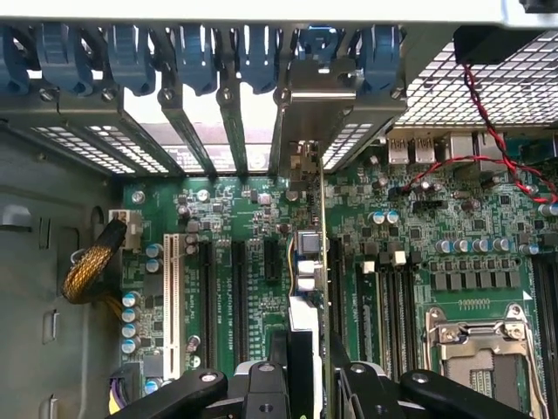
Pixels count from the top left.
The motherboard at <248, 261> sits 224 mm from the camera.
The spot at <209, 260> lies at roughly 217 mm from the camera.
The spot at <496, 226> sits 236 mm from the camera.
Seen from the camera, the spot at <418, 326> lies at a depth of 226 mm.
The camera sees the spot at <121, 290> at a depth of 216 mm.
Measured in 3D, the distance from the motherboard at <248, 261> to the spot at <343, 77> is 138 mm.
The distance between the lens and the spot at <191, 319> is 218 mm.
